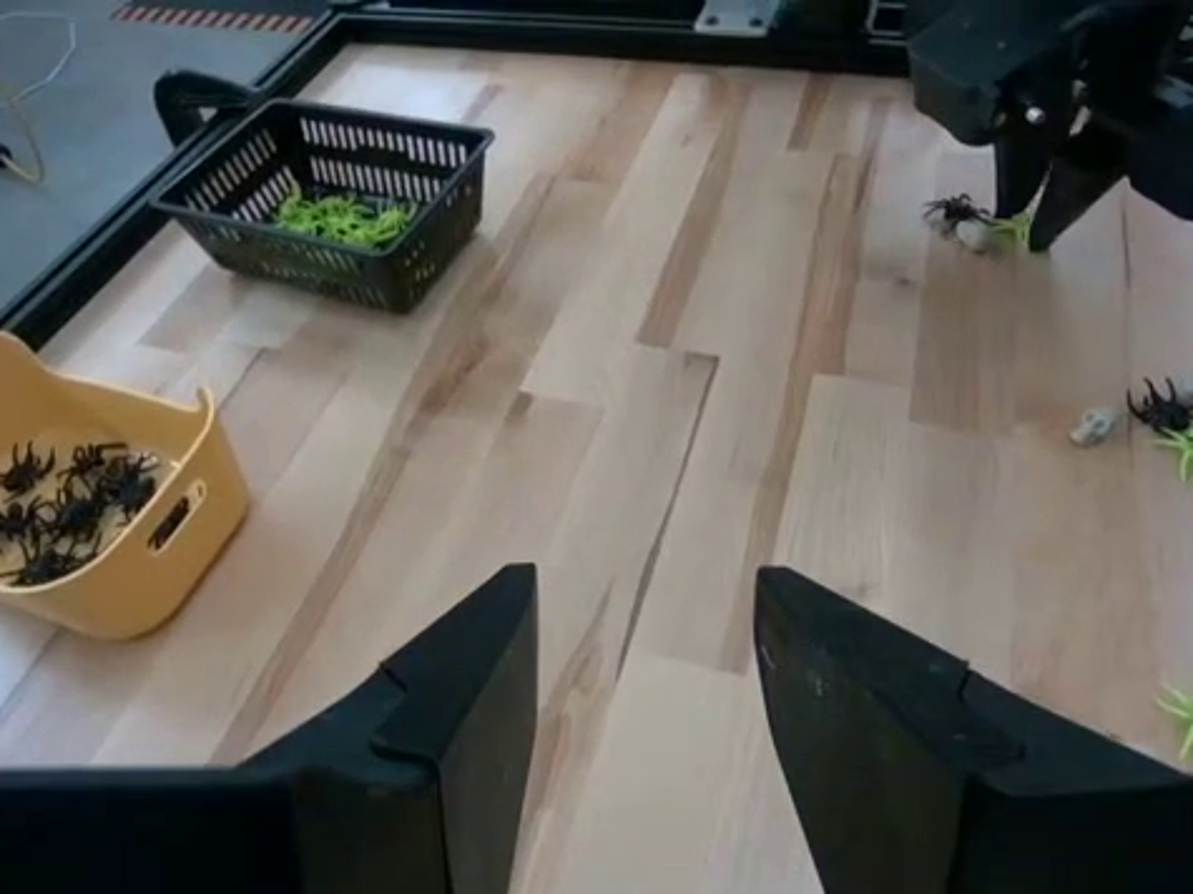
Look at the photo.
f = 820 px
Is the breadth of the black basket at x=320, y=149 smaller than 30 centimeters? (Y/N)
Y
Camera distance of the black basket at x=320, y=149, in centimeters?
48.8 centimeters
